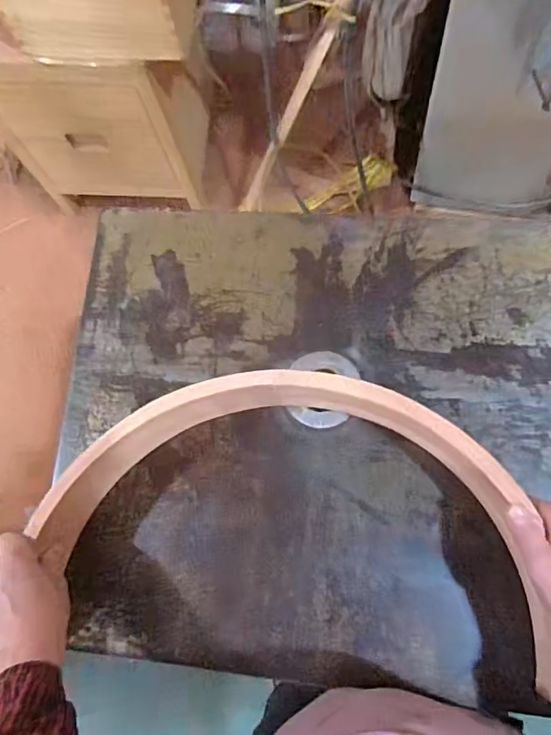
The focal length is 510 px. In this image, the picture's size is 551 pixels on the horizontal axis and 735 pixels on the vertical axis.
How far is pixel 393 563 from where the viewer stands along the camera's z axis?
531mm

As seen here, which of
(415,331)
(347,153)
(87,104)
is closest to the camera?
(415,331)

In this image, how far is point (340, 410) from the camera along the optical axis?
0.603 meters

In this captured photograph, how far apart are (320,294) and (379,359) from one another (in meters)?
0.113

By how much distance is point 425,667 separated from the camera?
48.8cm

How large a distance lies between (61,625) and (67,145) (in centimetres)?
131.8

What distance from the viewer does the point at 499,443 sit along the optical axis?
1.864ft

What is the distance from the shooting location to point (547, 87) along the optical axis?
3.484 ft

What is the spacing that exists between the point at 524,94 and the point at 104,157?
3.383 feet

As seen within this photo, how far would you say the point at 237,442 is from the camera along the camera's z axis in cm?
60.5

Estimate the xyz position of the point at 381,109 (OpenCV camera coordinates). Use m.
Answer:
(0.293, -0.686, 1.527)

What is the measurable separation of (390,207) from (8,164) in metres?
1.189

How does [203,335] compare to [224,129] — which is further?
[224,129]

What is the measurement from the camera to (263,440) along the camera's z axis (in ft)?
1.958

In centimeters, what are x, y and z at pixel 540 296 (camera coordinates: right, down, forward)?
(31.5, -7.9, 61.5)

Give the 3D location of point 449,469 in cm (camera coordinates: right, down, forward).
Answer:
(19.5, 11.7, 55.0)

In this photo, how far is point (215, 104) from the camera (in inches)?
62.52

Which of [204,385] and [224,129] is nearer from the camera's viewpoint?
[204,385]

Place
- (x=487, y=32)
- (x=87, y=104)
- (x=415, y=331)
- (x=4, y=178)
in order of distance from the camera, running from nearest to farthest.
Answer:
(x=415, y=331)
(x=487, y=32)
(x=87, y=104)
(x=4, y=178)

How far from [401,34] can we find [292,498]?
1.112m

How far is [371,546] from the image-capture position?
0.541 metres

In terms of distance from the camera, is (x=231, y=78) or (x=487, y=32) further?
(x=231, y=78)

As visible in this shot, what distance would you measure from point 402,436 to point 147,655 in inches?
15.32
